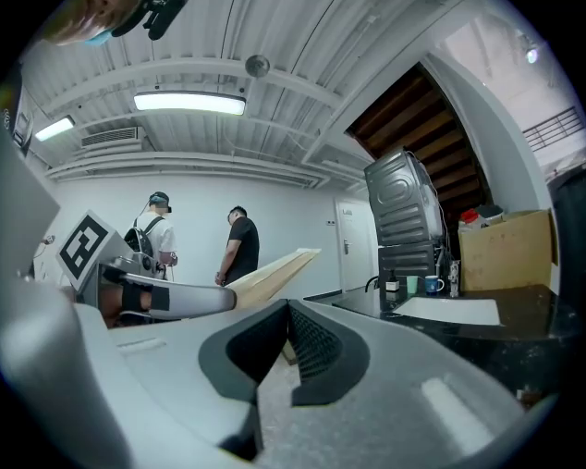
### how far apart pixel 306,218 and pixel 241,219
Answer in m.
1.61

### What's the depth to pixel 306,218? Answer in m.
2.64

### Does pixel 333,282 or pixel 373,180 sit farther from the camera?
pixel 333,282

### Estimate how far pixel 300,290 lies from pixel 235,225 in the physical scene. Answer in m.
1.70

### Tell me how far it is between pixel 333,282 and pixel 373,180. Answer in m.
2.04

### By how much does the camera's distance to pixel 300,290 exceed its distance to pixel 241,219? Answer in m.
1.11

